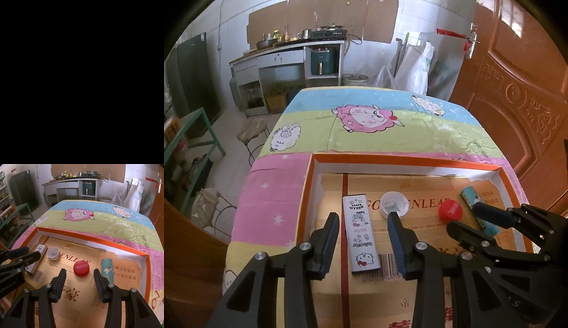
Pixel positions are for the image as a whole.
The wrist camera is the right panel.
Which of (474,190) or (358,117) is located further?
(358,117)

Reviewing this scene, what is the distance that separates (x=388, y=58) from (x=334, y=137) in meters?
1.790

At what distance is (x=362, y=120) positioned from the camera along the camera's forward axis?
271 mm

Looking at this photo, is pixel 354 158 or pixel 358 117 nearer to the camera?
pixel 354 158

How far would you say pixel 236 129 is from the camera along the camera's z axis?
1.231m

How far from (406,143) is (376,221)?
0.144 meters

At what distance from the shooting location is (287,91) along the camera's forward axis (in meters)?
1.300

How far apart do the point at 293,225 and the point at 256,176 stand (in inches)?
3.66

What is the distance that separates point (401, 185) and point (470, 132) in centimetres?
28.3

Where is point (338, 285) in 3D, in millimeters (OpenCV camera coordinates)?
(-23, 94, 108)

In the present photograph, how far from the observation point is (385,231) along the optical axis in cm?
14.7

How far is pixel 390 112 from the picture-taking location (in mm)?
300

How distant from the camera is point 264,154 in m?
0.198

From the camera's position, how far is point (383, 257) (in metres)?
0.128

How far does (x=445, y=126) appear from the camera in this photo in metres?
0.298

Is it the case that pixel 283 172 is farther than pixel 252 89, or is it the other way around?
pixel 252 89

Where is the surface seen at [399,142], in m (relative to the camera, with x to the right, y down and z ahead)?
(0.056, -0.055, 0.242)
